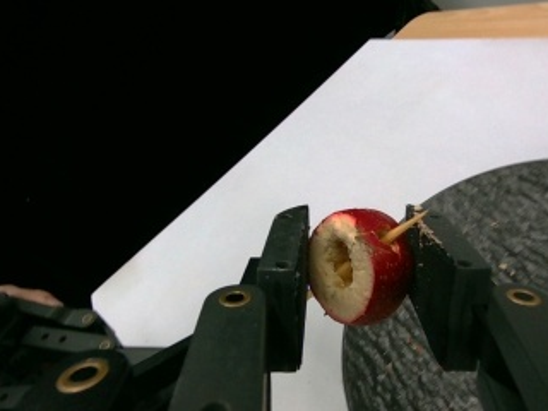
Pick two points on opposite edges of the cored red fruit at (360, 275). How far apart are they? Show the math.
Physical size ~ 2.9 cm
Endpoints: (360, 209), (360, 324)
Apparent size = 324 - 209 = 115 px
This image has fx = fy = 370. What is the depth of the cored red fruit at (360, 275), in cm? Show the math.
Distance from the camera = focal length * physical size / apparent size = 370 * 2.9 / 115 = 9.3 cm
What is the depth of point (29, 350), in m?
0.189
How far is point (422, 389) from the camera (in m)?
0.191
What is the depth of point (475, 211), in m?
0.237
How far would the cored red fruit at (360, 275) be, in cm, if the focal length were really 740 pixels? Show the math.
Distance from the camera = focal length * physical size / apparent size = 740 * 2.9 / 115 = 18.7 cm
